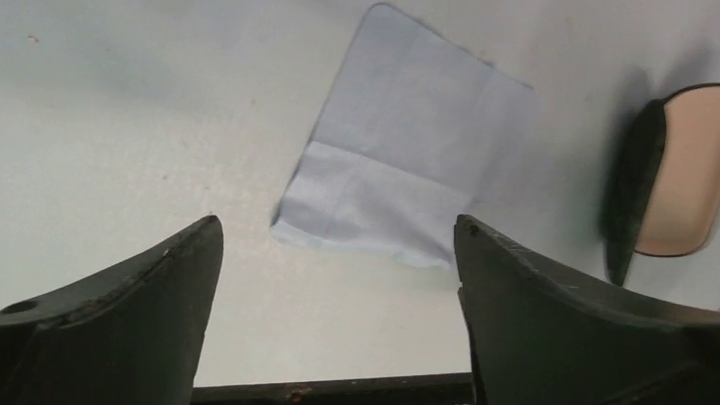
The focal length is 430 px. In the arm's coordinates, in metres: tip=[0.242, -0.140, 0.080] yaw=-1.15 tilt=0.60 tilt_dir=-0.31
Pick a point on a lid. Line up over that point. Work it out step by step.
Lid: at (636, 164)
Where the gripper would land: (275, 154)
Error right in the image ≈ 0.249 m
Error up in the image ≈ -0.040 m
Image right, in the arm's axes = (cos(yaw), sin(yaw)) = (cos(-1.15), sin(-1.15)) = (0.408, -0.913)
Image up, in the arm's axes = (-sin(yaw), cos(yaw)) = (0.913, 0.408)
Move = error right × image right + error up × image up = 0.249 × (0.408, -0.913) + (-0.040) × (0.913, 0.408) = (0.065, -0.244) m
New position = tip + move = (0.242, -0.140) + (0.065, -0.244) = (0.307, -0.384) m
Length of the move = √(0.065² + (-0.244)²) = 0.253 m
Already lined up (within 0.02 m)? 0.253 ≥ 0.02, so no
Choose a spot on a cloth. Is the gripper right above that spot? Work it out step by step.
Cloth: at (414, 150)
Where the gripper would land: (275, 154)
Error right in the image ≈ 0.082 m
Error up in the image ≈ -0.011 m
Image right, in the arm's axes = (cos(yaw), sin(yaw)) = (cos(-1.15), sin(-1.15)) = (0.408, -0.913)
Image up, in the arm's axes = (-sin(yaw), cos(yaw)) = (0.913, 0.408)
Move = error right × image right + error up × image up = 0.082 × (0.408, -0.913) + (-0.011) × (0.913, 0.408) = (0.023, -0.079) m
New position = tip + move = (0.242, -0.140) + (0.023, -0.079) = (0.265, -0.219) m
Length of the move = √(0.023² + (-0.079)²) = 0.082 m
Lined up (within 0.02 m)? 0.082 ≥ 0.02, so no
